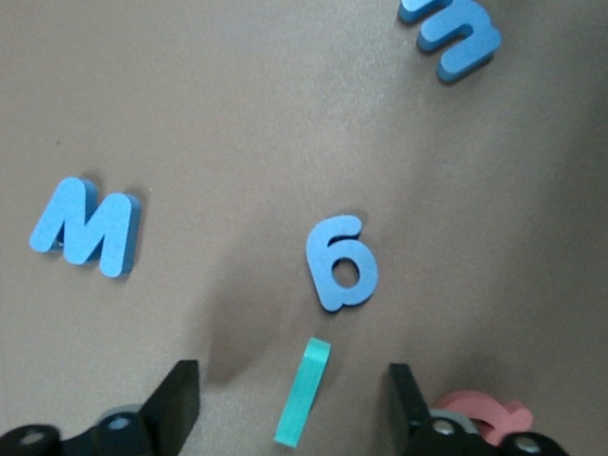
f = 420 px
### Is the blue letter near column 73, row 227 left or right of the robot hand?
Left

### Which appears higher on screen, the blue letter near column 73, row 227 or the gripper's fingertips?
The blue letter near column 73, row 227

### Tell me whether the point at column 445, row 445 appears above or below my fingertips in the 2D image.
Below

